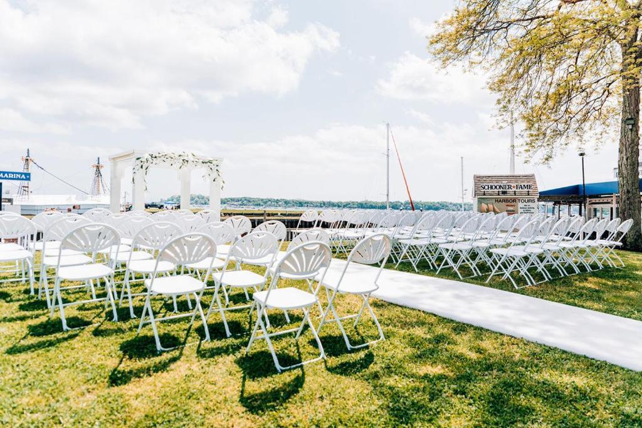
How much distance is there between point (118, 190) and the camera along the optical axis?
520 inches

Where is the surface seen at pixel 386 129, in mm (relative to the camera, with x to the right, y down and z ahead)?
(5075, -6556, 28469)

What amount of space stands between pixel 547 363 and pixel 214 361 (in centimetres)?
260

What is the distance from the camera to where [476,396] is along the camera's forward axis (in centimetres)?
239

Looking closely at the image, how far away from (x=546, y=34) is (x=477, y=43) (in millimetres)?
2740

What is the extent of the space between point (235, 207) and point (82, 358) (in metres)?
19.0

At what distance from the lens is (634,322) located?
3.99 m

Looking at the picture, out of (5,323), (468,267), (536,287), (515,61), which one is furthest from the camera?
(515,61)

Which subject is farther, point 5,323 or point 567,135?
point 567,135

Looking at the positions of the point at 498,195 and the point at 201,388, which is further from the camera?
the point at 498,195

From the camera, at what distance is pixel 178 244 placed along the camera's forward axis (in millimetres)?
2893

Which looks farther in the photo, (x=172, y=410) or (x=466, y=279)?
(x=466, y=279)

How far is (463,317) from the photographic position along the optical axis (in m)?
3.98

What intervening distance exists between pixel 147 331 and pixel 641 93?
15.7 m

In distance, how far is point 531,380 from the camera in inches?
103

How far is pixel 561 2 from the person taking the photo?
35.9 feet

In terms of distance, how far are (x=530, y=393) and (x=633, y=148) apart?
11.6 m

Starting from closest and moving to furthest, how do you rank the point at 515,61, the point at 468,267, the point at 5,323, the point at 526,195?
the point at 5,323
the point at 468,267
the point at 515,61
the point at 526,195

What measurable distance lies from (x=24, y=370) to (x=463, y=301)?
4.38 metres

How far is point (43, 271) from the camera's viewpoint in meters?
4.28

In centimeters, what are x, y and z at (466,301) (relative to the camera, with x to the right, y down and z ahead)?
(184, 111, 464)

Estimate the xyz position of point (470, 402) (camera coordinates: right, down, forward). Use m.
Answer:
(0.95, 1.19, 2.33)

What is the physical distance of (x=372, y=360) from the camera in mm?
2902
